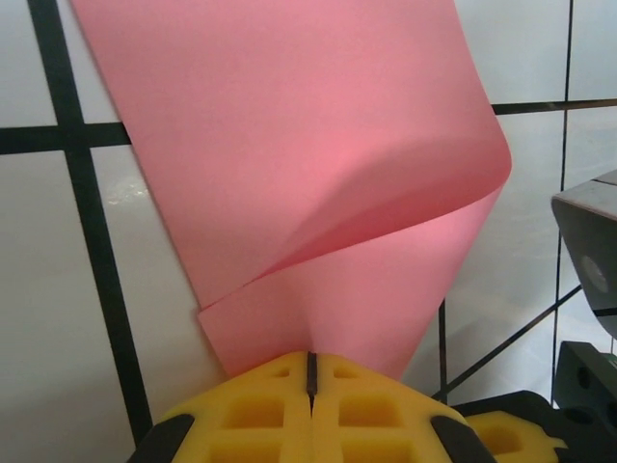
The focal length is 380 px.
Need to know the nearer one: pixel (603, 149) or pixel (265, 284).
Answer: Should be pixel (265, 284).
Looking at this photo, what's the depth of pixel (79, 407)?
Answer: Maybe 0.069 m.
How far is pixel (301, 39) away from pixel (265, 284)?
Answer: ~0.057 m
Compute the depth of pixel (301, 39) in camera coordinates.
Answer: Depth: 0.087 m.
